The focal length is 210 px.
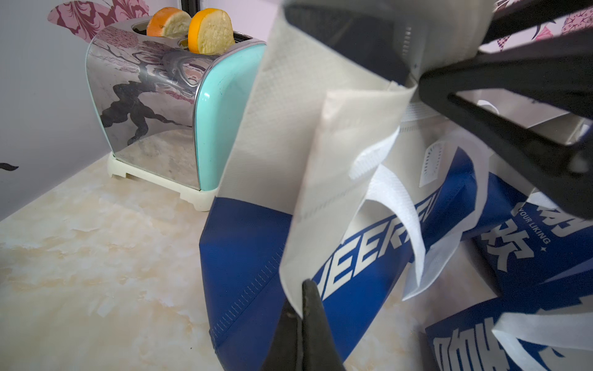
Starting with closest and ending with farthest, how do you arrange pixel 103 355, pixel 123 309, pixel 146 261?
1. pixel 103 355
2. pixel 123 309
3. pixel 146 261

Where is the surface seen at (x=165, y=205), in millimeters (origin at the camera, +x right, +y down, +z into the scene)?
(-198, 38, 307)

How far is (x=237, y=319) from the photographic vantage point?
0.437 feet

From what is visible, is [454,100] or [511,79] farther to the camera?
[454,100]

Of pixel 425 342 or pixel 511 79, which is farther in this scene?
pixel 425 342

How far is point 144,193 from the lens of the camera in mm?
313

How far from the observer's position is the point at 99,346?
193 mm

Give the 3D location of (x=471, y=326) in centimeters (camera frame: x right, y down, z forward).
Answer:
(16.7, 13.4, 20.0)

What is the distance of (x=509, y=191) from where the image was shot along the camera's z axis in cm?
22.8

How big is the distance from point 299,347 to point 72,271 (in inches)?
11.91

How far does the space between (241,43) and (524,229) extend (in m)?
0.490

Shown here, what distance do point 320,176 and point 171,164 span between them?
258 millimetres

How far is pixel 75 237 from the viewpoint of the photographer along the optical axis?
251 mm

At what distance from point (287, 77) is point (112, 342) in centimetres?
28.1

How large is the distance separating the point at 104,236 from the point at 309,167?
323 mm

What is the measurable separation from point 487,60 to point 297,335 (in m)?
0.114

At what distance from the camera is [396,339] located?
0.254 metres

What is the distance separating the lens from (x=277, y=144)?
7.2cm

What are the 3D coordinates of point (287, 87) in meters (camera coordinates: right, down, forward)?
(-0.003, -0.025, 0.060)

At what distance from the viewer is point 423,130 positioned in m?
0.122

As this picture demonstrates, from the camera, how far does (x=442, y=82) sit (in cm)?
9.1

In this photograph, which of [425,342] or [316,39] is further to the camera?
[425,342]

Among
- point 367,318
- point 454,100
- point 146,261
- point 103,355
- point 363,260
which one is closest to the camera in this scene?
point 454,100
